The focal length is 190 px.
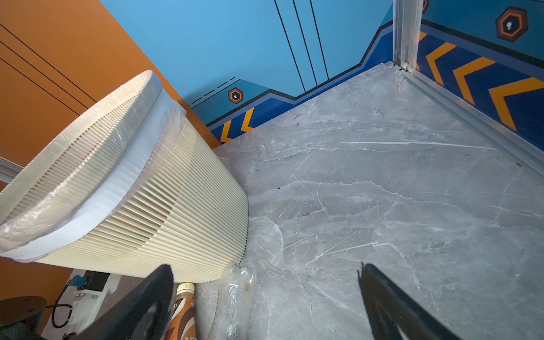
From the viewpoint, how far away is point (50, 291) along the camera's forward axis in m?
0.609

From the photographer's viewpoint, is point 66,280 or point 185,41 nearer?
point 185,41

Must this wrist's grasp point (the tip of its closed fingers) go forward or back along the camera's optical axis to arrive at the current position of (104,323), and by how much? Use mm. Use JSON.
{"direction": "back", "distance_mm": 33}

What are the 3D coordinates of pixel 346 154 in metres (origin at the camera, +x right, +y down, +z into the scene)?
(0.172, -0.021, 0.409)

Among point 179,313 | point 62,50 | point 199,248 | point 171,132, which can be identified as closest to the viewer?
point 171,132

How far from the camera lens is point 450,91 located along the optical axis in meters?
0.435

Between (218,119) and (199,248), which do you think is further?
(218,119)

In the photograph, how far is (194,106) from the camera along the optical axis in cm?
56.8

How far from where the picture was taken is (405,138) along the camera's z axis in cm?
36.9

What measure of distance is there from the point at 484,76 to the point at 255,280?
54.5 cm

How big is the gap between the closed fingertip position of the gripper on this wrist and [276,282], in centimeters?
27.3

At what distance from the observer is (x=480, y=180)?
281 mm

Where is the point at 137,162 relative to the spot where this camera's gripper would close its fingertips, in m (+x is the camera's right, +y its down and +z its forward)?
(-0.135, -0.053, 0.110)

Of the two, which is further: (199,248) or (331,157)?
(331,157)

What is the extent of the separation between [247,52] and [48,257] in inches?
19.53

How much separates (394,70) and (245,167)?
455 mm

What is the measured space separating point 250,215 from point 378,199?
0.257 meters

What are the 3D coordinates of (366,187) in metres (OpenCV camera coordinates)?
(0.185, 0.039, 0.350)

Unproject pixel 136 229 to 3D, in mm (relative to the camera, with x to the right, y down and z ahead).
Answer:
(-144, 68, 215)

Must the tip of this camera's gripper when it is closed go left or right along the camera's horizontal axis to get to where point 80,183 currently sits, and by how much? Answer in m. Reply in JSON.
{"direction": "left", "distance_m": 0.157}

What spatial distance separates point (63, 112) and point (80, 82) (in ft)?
0.379

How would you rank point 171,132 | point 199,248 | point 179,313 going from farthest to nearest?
point 179,313 → point 199,248 → point 171,132

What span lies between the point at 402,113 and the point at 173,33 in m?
0.534

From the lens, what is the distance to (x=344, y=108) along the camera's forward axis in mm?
485

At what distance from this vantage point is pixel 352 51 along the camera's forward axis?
0.515 m

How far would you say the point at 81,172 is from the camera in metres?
0.162

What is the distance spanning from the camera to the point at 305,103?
57.4cm
